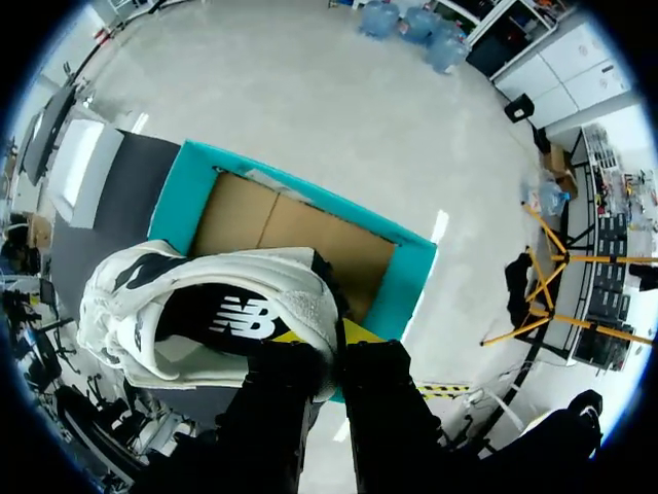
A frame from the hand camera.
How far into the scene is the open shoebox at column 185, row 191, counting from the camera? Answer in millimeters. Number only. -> 302
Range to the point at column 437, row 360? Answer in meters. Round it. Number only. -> 1.31
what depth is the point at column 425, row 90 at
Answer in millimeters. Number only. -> 1290
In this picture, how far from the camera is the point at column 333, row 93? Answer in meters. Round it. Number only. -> 1.21
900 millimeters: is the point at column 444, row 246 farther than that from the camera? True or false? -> True.
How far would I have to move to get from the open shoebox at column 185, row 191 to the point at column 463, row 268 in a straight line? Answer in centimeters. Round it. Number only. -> 158
